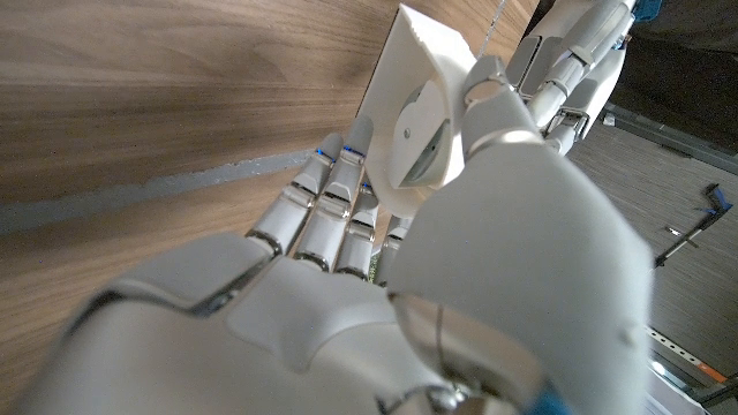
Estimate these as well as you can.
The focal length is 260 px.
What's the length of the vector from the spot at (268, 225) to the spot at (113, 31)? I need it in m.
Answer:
0.158
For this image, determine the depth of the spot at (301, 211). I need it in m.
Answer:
0.113
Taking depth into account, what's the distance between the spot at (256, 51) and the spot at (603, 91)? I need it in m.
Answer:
0.294
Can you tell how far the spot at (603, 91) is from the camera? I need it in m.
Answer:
0.219
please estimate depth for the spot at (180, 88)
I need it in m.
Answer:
0.186
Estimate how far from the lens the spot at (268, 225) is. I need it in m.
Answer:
0.100
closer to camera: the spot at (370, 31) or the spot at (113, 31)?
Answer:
spot at (113, 31)
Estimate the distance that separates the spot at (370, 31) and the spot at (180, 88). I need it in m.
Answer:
0.202
